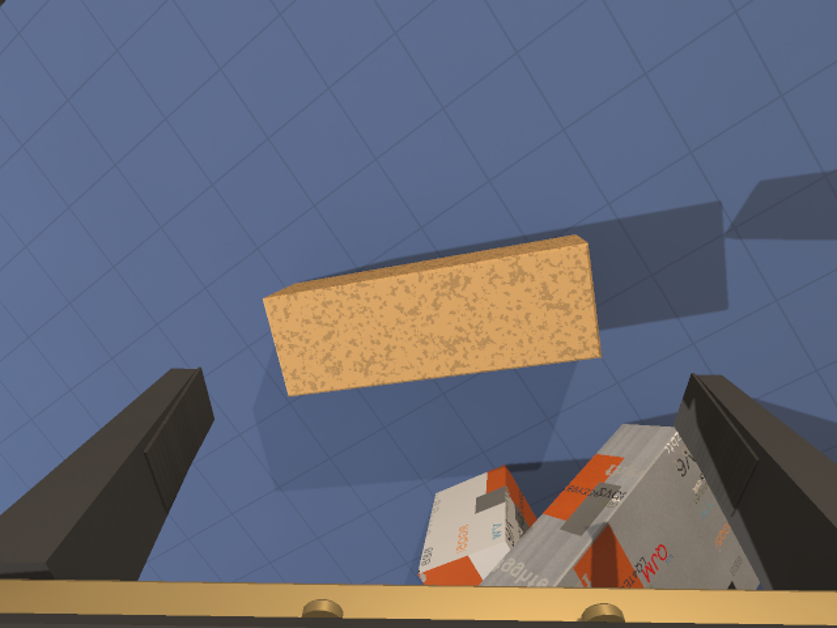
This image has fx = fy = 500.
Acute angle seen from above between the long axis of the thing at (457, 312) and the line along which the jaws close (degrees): 12 deg
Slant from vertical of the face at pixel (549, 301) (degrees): 90 deg
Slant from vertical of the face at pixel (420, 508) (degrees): 90 deg
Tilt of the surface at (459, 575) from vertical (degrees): 90 deg
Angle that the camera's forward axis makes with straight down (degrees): 17 deg
